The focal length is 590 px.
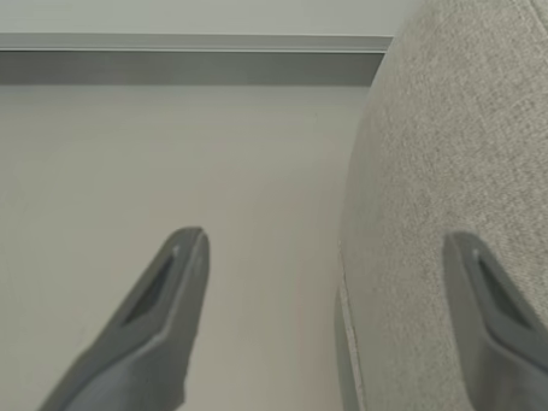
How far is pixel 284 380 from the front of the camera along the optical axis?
0.443m

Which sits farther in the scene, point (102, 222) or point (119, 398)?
point (102, 222)

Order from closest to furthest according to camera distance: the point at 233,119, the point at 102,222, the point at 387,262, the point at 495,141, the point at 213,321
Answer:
the point at 495,141 < the point at 387,262 < the point at 213,321 < the point at 102,222 < the point at 233,119

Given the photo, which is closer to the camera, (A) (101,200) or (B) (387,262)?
(B) (387,262)

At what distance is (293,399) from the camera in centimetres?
43.4

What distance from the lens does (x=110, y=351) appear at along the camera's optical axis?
0.080 m

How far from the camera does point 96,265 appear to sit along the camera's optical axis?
50.3 centimetres

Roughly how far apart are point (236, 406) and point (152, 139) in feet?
0.929

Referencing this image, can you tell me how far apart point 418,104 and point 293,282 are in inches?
11.24

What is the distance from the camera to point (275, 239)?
0.521 m

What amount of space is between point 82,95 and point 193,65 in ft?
0.405

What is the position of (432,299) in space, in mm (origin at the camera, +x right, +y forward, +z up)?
(55, 200, -32)

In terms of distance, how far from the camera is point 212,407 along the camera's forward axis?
43.0cm

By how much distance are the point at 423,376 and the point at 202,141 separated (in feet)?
1.394

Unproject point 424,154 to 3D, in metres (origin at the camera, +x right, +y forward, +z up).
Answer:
(0.057, 0.218, 0.019)

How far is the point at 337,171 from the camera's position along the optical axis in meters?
0.570

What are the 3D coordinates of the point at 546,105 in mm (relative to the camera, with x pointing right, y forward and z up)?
(82, 173, 30)

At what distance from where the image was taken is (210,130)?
601 millimetres

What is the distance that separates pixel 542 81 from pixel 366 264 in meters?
0.130

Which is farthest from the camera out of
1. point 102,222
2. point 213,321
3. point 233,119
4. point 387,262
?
point 233,119

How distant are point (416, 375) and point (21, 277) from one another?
0.385 metres

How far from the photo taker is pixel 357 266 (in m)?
0.307

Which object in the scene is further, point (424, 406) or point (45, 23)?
point (45, 23)
